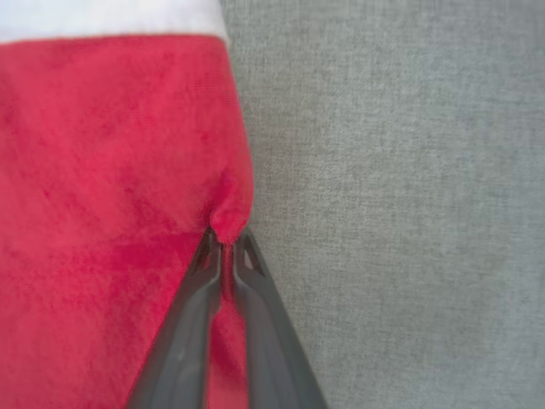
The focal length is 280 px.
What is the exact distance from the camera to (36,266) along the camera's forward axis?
9.4 cm

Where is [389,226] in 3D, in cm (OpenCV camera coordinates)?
(4.1, 0.8, 10.4)

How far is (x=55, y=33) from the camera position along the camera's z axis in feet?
0.314

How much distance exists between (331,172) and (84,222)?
0.093 m

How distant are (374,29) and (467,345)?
12.0 centimetres

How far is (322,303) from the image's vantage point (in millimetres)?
105

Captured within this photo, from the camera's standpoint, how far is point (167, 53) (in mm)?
97

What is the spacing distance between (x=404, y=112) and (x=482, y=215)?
0.045 meters

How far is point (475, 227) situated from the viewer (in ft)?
0.346

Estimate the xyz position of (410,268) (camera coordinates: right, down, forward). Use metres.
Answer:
(0.049, 0.023, 0.105)

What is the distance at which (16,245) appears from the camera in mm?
92

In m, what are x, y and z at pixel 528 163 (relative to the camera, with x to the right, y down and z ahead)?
(0.089, -0.014, 0.105)

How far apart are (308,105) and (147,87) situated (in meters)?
0.060

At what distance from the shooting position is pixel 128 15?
0.096m

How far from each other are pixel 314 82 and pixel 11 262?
13.3 cm

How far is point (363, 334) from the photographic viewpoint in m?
0.106

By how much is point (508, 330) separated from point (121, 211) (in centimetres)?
14.9

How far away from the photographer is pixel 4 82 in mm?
91
